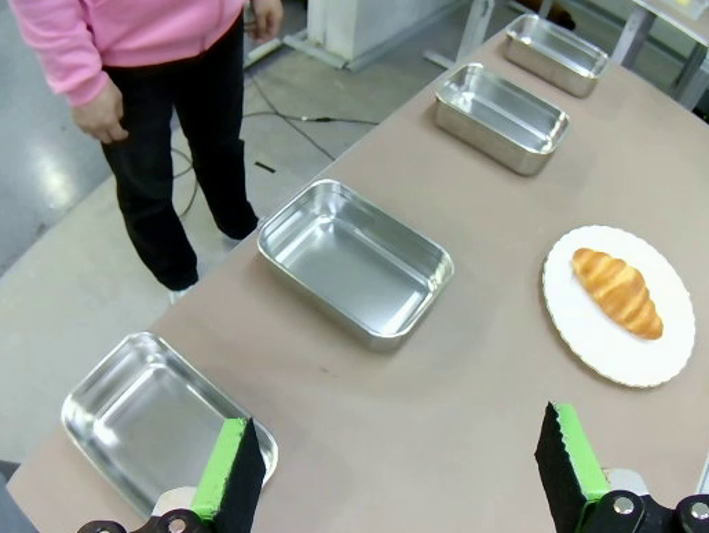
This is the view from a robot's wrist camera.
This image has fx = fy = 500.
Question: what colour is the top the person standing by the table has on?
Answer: pink

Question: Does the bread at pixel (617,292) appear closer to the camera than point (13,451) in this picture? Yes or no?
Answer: yes

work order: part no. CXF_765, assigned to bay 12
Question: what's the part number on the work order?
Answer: the part number is CXF_765.

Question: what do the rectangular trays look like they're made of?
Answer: shiny metal, maybe stainless steel

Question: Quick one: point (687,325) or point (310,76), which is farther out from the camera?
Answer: Comparing point (310,76) with point (687,325), the object at greater depth is point (310,76).

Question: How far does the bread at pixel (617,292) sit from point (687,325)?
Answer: Measured point to point, point (687,325) and the bread at pixel (617,292) are 123 mm apart.

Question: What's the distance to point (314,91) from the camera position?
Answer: Along the camera's viewing axis, point (314,91) is 2114 mm out.

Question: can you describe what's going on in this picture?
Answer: a table with a brownish top holds several empty metal trays and a white plate with a croissant-shaped bread on it. someone in a pink top and black pants is standing beside the table. two gripper jaws with green and black parts poke in from the bottom edge.

